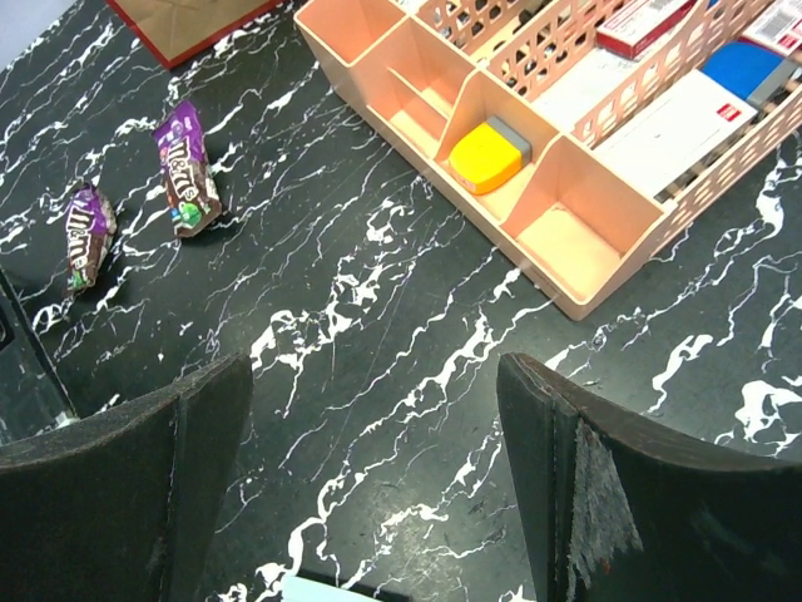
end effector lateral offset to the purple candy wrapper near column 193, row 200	0.183 m to the left.
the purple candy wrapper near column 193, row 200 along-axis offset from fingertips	0.292 m.
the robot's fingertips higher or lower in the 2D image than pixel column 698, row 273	Lower.
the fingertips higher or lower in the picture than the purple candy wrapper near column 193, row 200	Lower.
